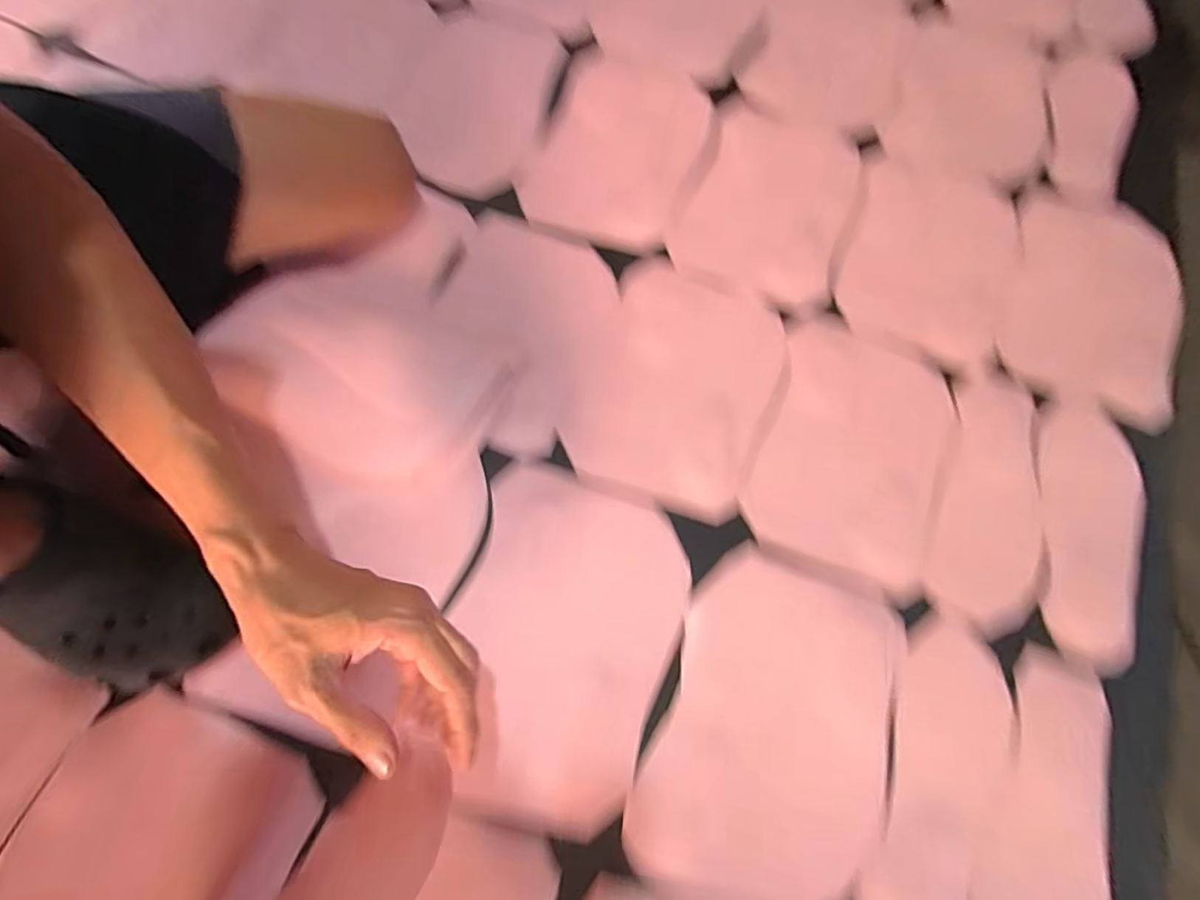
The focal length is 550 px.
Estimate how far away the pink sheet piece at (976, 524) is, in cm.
52.6
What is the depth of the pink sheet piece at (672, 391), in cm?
54.9
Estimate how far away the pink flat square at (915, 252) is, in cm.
60.8
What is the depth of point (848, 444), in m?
0.534
